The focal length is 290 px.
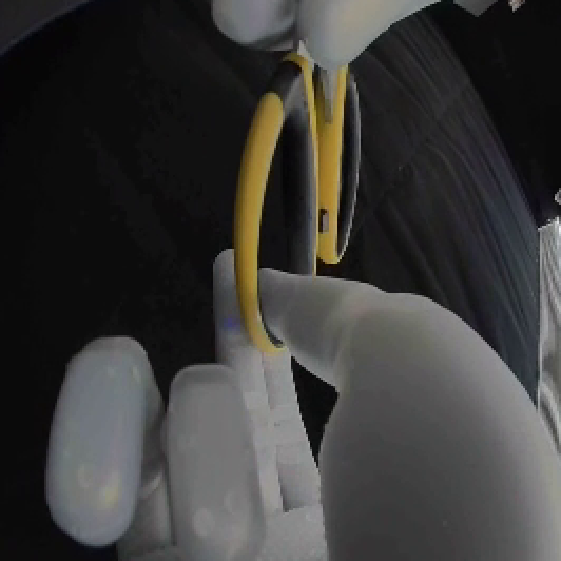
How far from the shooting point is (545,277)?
159.2 cm

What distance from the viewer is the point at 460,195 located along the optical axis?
1058 millimetres

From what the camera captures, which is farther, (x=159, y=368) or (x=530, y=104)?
(x=530, y=104)

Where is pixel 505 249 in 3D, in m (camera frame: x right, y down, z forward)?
(1.189, -0.201, 1.243)

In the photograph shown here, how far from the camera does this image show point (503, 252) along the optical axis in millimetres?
1222

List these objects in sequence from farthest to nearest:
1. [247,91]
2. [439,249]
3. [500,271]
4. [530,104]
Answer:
[530,104], [500,271], [439,249], [247,91]

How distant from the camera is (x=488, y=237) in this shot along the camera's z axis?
113.3 centimetres

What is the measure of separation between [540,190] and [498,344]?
1824 mm

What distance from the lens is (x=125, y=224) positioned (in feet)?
1.367

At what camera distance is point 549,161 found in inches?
65.68

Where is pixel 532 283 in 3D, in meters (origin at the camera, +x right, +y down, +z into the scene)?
(1.697, -0.086, 1.467)

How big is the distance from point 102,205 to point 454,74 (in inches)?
80.22

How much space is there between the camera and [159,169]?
461mm

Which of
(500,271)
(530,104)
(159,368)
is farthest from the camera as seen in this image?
(530,104)

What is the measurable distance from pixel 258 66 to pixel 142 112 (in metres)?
0.288

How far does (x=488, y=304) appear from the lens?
3.213ft

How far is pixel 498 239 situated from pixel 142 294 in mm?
1570

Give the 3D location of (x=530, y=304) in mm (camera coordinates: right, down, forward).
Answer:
(1554, 32, 1349)

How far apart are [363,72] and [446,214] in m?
0.496

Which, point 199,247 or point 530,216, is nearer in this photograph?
point 199,247

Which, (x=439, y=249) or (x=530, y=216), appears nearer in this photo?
(x=439, y=249)

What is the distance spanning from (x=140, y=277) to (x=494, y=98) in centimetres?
258.2

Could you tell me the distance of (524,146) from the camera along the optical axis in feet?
5.806
